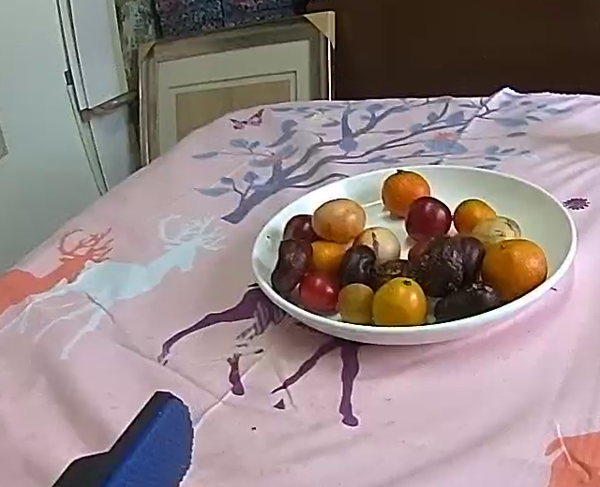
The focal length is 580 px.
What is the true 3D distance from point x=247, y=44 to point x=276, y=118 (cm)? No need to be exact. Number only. 76
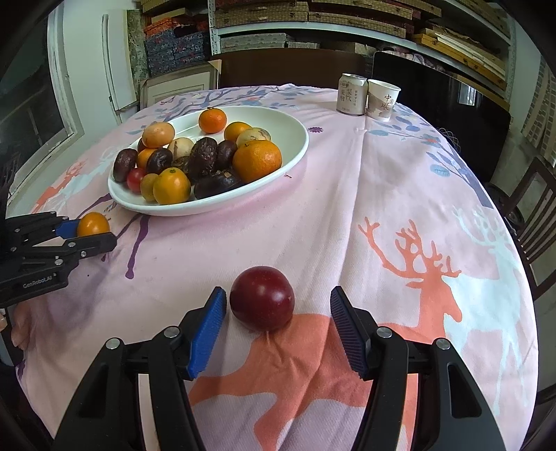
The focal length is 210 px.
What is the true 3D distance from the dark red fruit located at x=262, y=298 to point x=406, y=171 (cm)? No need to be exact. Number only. 23
